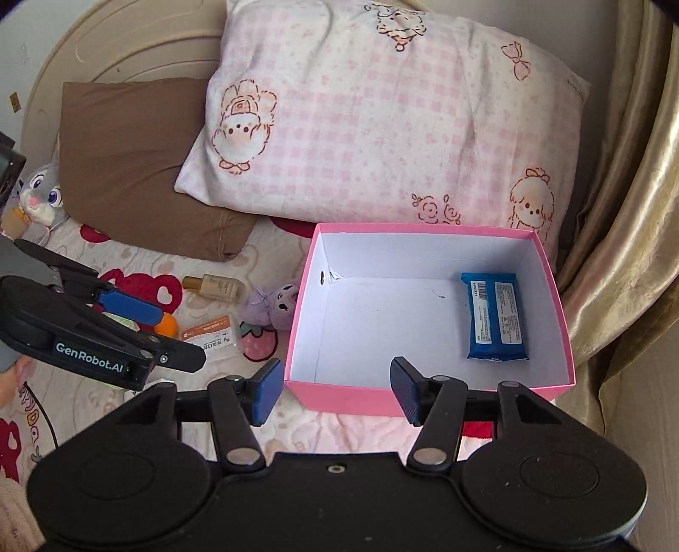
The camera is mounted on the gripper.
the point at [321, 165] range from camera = 436 millimeters
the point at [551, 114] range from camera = 352 millimeters
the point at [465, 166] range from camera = 408 millimeters
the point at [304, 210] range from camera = 471 millimeters
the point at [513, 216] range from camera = 419 millimeters
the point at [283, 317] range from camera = 403 millimeters
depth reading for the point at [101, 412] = 368 millimeters
